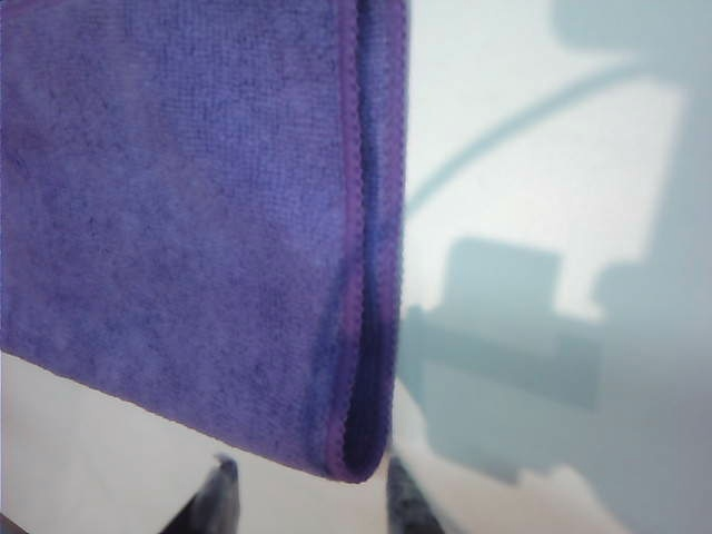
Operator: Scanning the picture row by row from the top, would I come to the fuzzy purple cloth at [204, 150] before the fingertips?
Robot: yes
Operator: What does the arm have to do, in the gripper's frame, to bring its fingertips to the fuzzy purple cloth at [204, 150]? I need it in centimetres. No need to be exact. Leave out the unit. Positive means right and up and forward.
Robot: -4, +3, +8
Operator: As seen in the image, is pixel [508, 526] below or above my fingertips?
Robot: below
